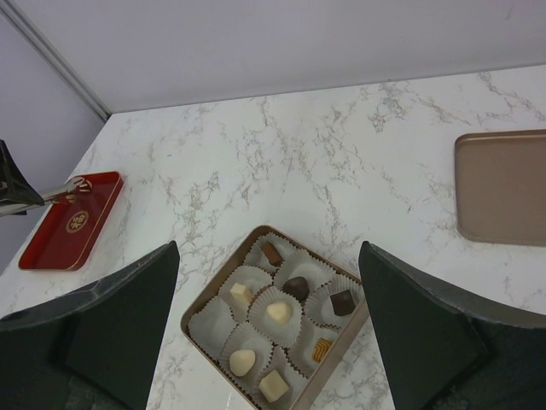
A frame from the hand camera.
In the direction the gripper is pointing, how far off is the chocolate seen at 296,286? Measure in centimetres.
About 12.6 cm.
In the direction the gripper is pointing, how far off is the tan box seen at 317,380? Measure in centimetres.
About 0.8 cm.
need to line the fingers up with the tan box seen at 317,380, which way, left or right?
Looks like right.
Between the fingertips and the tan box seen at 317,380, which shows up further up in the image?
The fingertips are further up in the image.
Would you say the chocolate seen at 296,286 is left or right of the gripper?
My answer: right.
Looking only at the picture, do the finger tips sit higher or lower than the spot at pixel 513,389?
In the picture, the finger tips appear higher than the spot at pixel 513,389.
